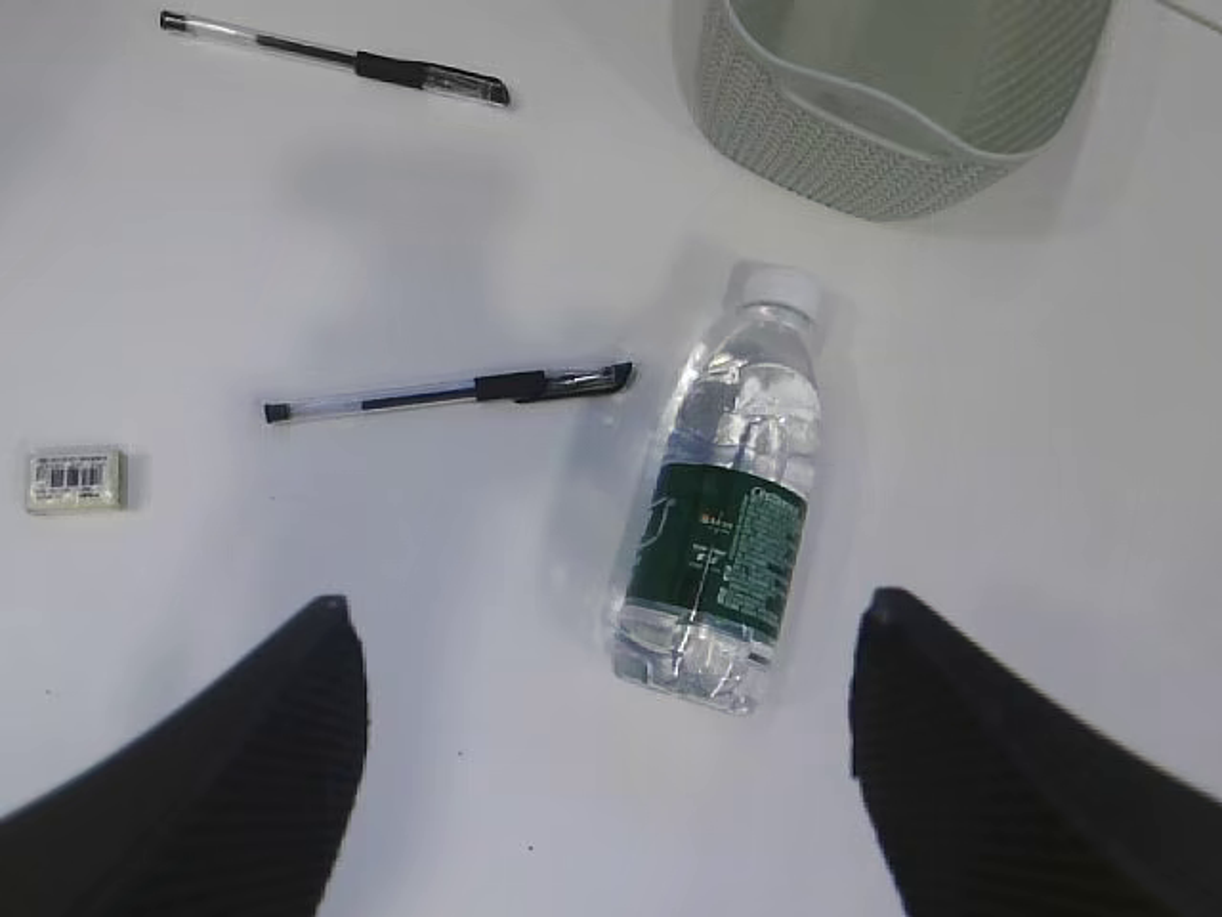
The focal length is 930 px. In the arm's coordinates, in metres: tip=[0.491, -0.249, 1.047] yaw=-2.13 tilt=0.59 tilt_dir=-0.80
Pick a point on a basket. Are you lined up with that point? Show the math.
Basket: pixel (884, 109)
Going straight down, the gripper lands at: (491, 577)
Gap right in the picture ~ 0.139 m
Gap up in the picture ~ 0.171 m
Picture right, in the arm's axes = (cos(yaw), sin(yaw)) = (cos(-2.13), sin(-2.13)) = (-0.531, -0.848)
Picture up, in the arm's axes = (-sin(yaw), cos(yaw)) = (0.848, -0.531)
Move = gap right * picture right + gap up * picture up = 0.139 * (-0.531, -0.848) + 0.171 * (0.848, -0.531) = (0.071, -0.209) m
New position = tip + move = (0.491, -0.249) + (0.071, -0.209) = (0.562, -0.458) m
Distance to move = sqrt(0.071**2 + (-0.209)**2) = 0.221 m
Lined up (within 0.02 m)? 0.221 >= 0.02, so no
